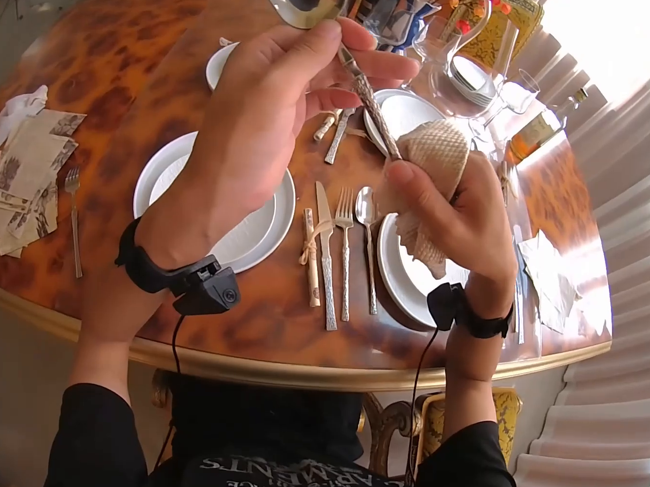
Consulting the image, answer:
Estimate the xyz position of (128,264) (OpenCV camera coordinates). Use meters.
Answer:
(-0.141, 0.016, 0.181)

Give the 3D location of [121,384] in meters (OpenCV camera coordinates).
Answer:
(-0.193, 0.137, 0.212)

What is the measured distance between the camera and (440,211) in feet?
0.60

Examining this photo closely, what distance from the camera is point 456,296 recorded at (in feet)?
0.96

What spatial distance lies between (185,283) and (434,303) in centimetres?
23.9

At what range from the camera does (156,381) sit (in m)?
0.54

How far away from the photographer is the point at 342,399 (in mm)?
569

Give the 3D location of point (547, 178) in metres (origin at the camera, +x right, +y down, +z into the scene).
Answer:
(0.701, -0.198, 0.721)

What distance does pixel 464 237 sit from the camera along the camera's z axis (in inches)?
7.28

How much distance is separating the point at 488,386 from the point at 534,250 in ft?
1.30

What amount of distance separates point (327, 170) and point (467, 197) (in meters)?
0.33

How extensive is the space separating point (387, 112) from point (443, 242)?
415mm

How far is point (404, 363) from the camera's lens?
0.41 metres

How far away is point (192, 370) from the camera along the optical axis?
0.34 meters

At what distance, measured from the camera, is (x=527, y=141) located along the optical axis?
0.64 metres

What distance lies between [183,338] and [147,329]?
0.171 ft

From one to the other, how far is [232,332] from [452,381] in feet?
1.04

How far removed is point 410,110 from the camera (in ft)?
1.77
